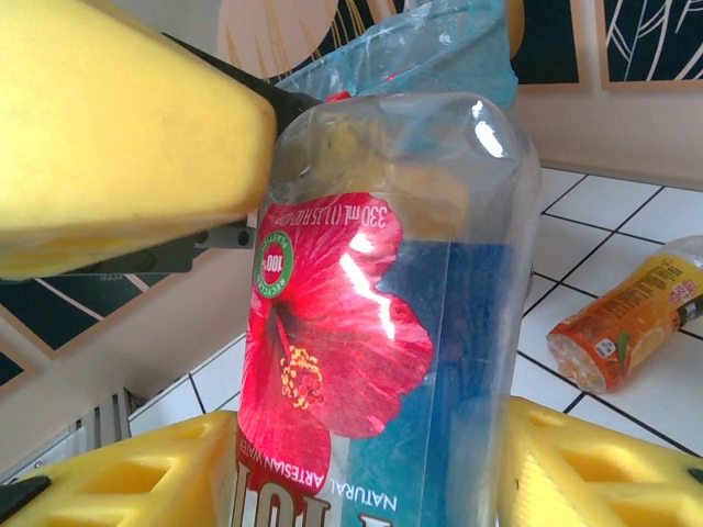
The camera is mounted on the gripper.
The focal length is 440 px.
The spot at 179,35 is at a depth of 55 cm.
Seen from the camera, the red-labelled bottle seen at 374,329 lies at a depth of 7 cm.
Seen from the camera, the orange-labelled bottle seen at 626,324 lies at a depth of 34 cm.
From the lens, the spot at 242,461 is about 8 cm away.
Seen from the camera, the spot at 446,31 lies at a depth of 44 cm.
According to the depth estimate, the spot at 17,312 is 56 cm from the camera.
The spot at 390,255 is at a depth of 7 cm.
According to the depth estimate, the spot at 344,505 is 7 cm from the camera.
